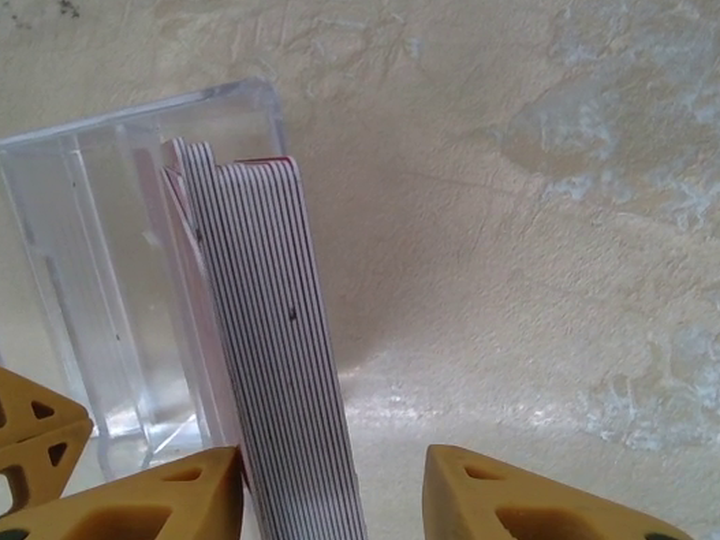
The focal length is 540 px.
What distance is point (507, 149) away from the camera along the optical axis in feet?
0.481

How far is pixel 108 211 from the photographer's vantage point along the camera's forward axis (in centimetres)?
16.9

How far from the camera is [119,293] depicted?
0.176 meters

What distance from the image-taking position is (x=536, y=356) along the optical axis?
6.35 inches

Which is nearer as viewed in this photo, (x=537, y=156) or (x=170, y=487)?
(x=170, y=487)

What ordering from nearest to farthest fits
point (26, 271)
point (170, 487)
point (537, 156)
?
point (170, 487) → point (537, 156) → point (26, 271)

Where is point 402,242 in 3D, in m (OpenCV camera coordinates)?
(0.012, -0.008, 0.158)

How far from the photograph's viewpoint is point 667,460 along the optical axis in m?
0.164

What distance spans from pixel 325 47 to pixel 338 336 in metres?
0.085

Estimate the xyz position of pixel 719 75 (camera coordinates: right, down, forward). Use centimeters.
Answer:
(8.7, -4.7, 13.5)

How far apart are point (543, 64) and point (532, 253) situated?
0.050 m

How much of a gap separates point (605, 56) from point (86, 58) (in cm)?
14.4

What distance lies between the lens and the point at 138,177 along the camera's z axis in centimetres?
16.4

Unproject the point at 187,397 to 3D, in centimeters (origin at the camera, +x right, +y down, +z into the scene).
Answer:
(-6.0, 4.4, 18.3)

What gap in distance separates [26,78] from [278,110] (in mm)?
81

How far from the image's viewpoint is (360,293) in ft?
0.538

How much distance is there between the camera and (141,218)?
16.7 cm

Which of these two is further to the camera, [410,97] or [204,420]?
[204,420]

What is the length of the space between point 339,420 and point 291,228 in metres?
0.032

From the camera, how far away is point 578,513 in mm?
70

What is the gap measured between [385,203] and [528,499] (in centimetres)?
9.8

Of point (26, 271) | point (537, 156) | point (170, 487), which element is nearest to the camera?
point (170, 487)

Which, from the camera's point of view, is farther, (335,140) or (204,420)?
(204,420)
